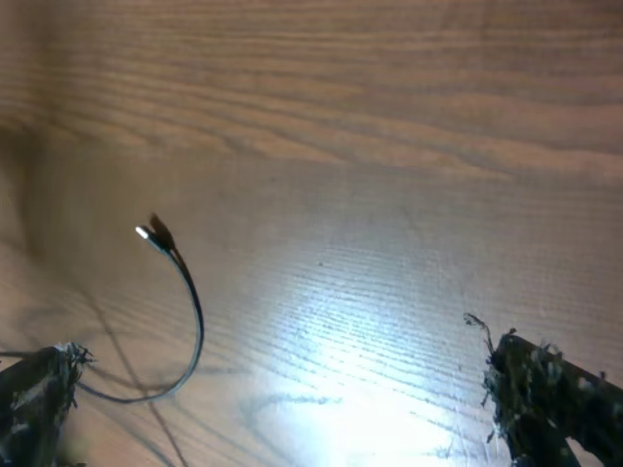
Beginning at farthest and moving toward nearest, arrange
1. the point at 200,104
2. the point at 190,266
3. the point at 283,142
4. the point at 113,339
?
the point at 113,339 > the point at 190,266 > the point at 200,104 > the point at 283,142

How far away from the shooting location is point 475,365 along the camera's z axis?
0.958 ft

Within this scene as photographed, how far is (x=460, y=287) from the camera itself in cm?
29.0

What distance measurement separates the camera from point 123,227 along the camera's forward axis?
382 mm

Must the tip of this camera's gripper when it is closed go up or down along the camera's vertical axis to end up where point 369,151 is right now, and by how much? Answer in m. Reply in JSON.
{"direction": "up", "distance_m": 0.092}

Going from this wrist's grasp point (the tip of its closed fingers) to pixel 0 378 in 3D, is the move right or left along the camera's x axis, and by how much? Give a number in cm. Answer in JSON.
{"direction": "left", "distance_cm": 4.7}

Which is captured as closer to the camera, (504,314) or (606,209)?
(606,209)

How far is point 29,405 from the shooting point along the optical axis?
0.075 m

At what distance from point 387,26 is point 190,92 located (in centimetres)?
16.3

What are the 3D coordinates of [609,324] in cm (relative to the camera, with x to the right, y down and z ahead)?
(17.3, 5.4, 26.5)

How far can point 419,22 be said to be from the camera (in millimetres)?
279

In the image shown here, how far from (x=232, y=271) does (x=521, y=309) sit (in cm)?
20.9

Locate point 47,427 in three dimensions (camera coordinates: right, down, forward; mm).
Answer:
(-54, 40, 81)

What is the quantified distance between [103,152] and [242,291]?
0.191m

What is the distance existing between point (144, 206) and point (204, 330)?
0.407ft

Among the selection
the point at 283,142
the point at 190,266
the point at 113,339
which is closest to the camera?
the point at 283,142

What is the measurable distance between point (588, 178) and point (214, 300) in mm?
276

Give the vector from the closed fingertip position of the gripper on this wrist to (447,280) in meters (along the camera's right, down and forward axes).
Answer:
(0.100, -0.003, 0.198)

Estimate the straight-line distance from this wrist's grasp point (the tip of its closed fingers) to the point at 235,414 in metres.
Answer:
0.301

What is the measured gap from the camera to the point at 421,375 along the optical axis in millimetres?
305

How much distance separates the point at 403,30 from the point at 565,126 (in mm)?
115

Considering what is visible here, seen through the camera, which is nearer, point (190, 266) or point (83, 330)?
point (190, 266)

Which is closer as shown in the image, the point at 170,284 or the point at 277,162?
the point at 277,162

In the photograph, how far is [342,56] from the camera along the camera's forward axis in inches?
11.72

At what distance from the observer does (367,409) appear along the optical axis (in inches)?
12.65

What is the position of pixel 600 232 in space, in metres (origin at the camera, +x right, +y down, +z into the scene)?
(0.166, 0.000, 0.261)

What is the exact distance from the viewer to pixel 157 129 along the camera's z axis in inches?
14.04
